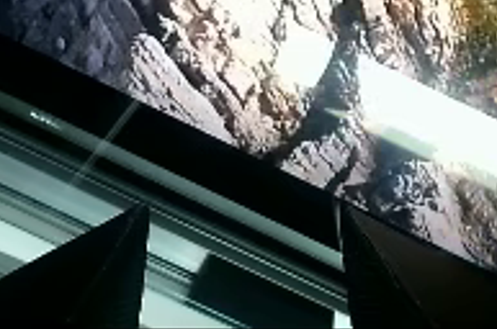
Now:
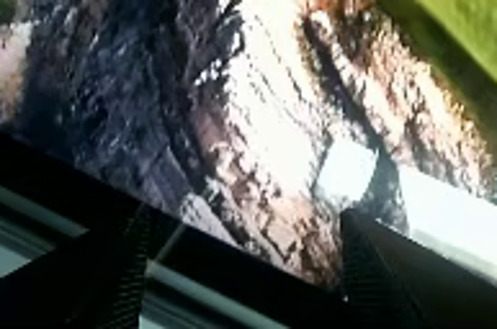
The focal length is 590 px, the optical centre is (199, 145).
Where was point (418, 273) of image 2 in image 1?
on the gripper
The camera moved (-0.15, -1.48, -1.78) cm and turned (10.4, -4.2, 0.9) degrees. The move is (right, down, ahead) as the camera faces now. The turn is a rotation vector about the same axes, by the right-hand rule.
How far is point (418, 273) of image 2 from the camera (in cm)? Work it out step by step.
In image 1: it moves with the camera, so can't triangulate
Estimated depth ≈ 13.2 cm
